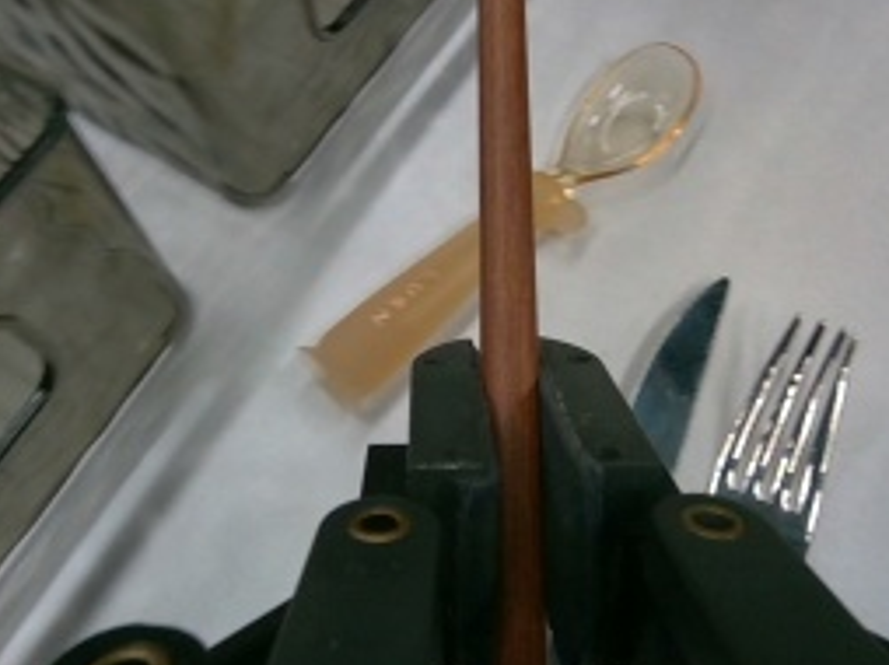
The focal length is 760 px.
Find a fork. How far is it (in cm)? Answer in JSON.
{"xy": [768, 474], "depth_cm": 17.7}
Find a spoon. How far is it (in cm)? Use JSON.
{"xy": [635, 106], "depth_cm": 21.5}
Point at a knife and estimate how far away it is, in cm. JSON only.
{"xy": [677, 365], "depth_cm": 18.5}
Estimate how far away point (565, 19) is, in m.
0.229
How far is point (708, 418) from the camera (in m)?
0.183
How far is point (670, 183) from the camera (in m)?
0.207
